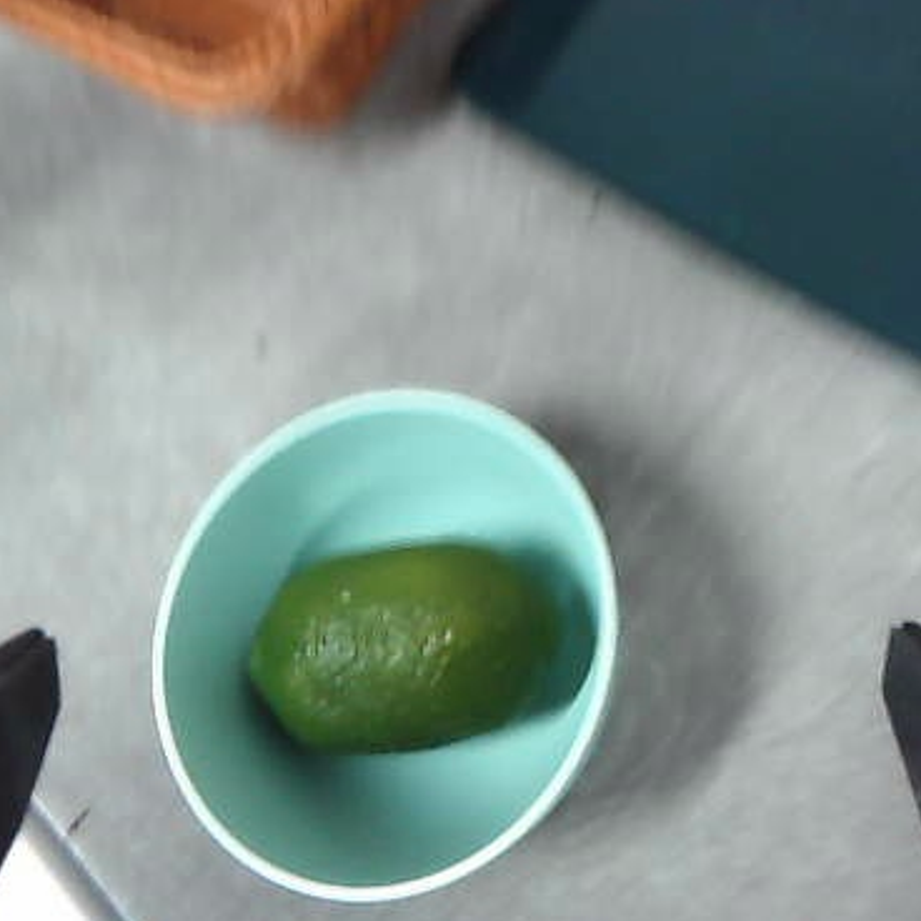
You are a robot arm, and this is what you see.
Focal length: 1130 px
[request] Ignoring left-right and up-down, how far ahead of the fingers along the gripper's pointing direction is the teal bowl located at (213, 621)?
[reply] Looking down the gripper's axis, the fingertips are behind the teal bowl located at (213, 621) by 149mm.
[request] Forward gap along the tool axis between gripper tips and the avocado located at (404, 644)?
[reply] The remaining forward travel before the fingers are even with the avocado located at (404, 644) is 124mm.
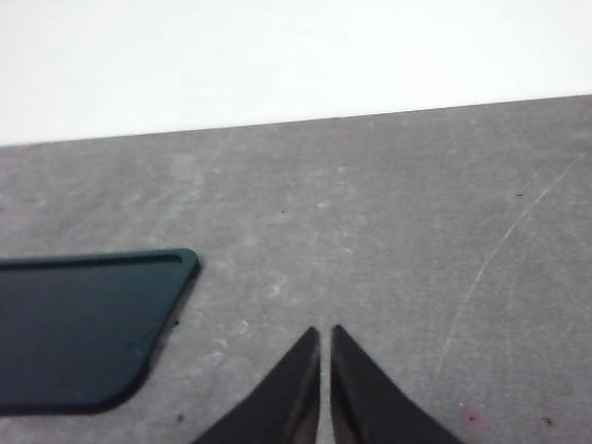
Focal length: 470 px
[request] Ignoring left-right and up-down, how far ahead of the fingers along the gripper's pointing direction is the dark tray located at (67, 331)?
[reply] Looking down the gripper's axis, the fingertips are behind the dark tray located at (67, 331) by 185mm.
